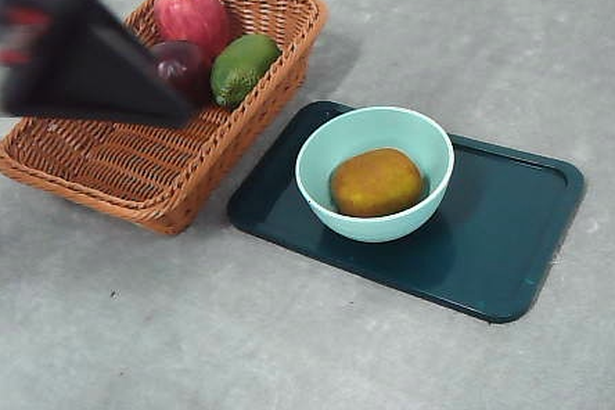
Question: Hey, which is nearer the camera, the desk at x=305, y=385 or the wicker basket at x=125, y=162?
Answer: the desk

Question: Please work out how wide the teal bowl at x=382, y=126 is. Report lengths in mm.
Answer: about 118 millimeters

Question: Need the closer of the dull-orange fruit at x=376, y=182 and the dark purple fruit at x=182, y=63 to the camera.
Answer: the dull-orange fruit

